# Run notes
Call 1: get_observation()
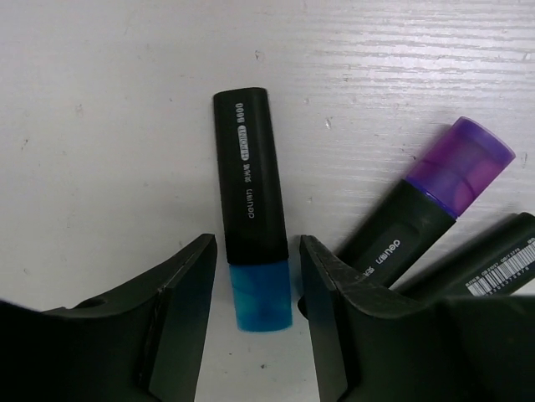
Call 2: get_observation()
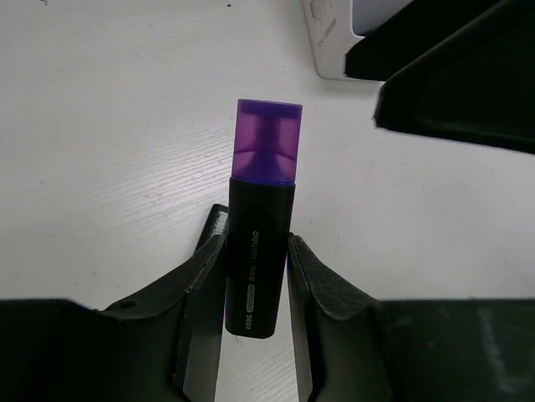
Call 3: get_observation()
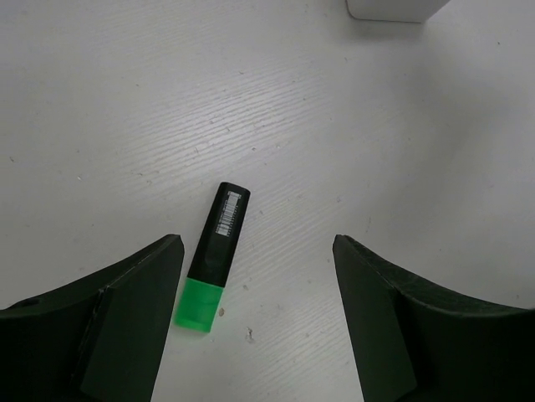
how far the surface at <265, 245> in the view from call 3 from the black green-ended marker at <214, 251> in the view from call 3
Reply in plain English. Looks like 1.7 inches.
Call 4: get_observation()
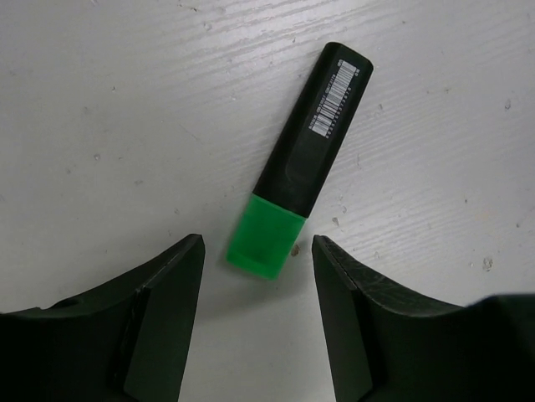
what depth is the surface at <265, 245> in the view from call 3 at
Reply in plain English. Around 10.0 inches.
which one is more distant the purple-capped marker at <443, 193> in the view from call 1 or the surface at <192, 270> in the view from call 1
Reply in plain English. Farther: the purple-capped marker at <443, 193> in the view from call 1
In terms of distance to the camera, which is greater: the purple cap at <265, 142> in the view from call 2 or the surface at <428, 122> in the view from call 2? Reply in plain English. The purple cap at <265, 142> in the view from call 2 is the more distant one.
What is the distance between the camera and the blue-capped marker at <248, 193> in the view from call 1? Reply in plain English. 5.4 inches.
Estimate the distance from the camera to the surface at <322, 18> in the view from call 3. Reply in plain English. Close to 11.6 inches.
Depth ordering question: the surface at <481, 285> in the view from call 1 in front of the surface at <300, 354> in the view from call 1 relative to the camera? Yes
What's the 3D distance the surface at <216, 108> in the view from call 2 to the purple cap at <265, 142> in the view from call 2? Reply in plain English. I'd say 8.6 inches.
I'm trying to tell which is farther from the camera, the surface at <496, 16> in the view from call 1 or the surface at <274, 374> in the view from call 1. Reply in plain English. The surface at <274, 374> in the view from call 1 is further.
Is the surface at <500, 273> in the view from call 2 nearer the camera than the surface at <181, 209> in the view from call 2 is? No
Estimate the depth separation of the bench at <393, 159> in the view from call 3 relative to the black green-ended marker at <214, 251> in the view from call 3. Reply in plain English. I'd say 2.7 inches.
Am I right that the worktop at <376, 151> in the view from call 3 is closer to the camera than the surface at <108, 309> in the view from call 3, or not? No
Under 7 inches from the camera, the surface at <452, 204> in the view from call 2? No
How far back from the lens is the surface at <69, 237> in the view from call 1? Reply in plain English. I'd estimate 6.6 inches.
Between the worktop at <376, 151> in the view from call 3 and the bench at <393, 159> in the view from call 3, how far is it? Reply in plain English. I'd say 0.7 inches.
